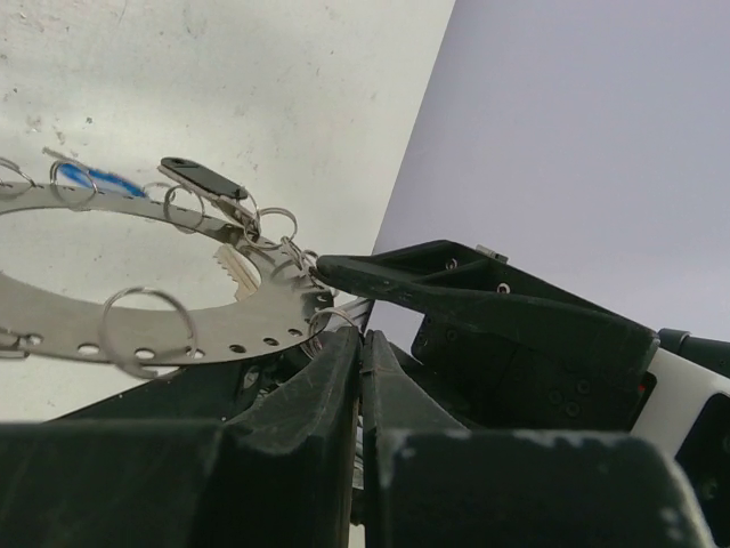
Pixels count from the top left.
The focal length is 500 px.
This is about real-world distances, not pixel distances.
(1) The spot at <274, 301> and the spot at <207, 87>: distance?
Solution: That's roughly 267 mm.
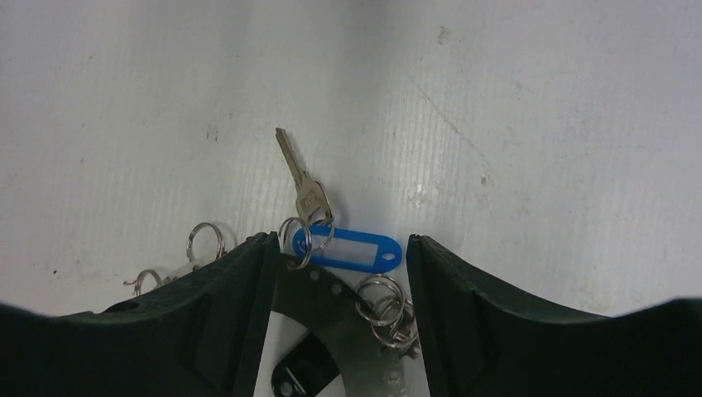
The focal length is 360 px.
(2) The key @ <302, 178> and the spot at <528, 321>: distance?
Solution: That's roughly 127 mm.
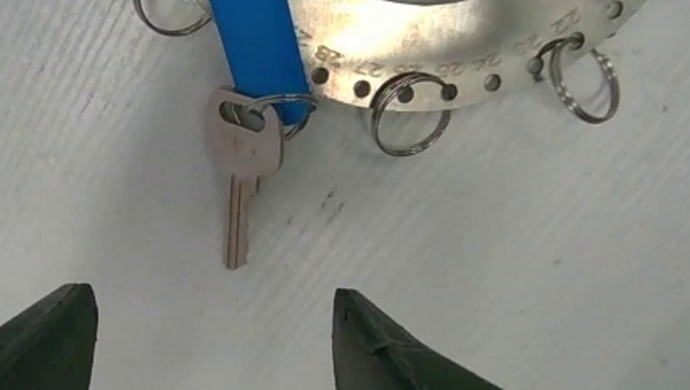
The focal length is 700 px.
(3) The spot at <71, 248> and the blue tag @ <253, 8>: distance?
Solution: That's roughly 89 mm.
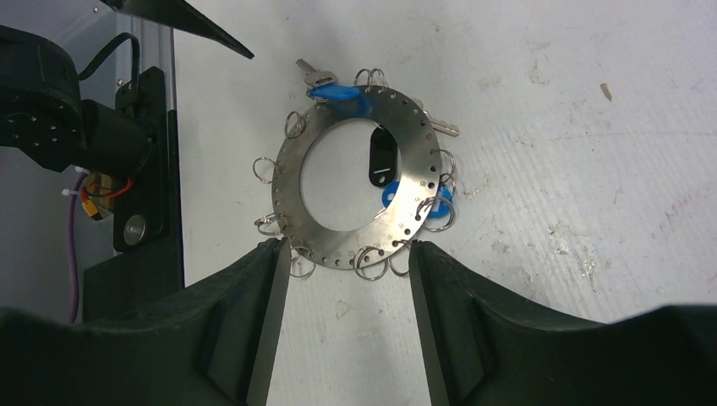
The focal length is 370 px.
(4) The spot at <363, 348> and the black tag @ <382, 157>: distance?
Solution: That's roughly 132 mm.
